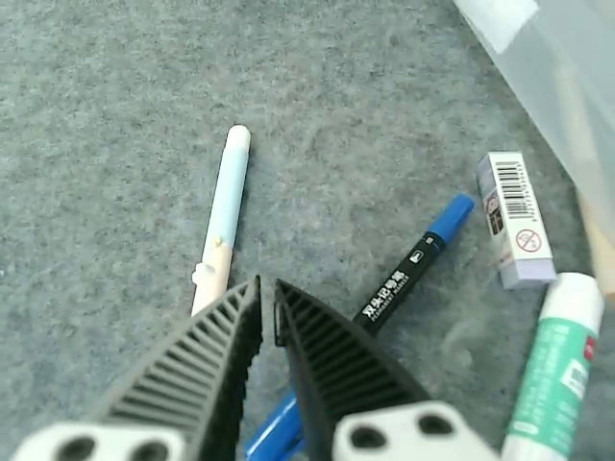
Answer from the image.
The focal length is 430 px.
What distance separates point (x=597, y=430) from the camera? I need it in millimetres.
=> It's 165 mm away.
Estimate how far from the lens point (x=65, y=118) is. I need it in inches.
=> About 8.5 in.
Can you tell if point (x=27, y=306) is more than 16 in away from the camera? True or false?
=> false
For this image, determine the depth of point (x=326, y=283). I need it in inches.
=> Its depth is about 7.2 in.
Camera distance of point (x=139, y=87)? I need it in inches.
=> About 8.7 in from the camera.
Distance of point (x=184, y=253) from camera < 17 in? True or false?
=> true
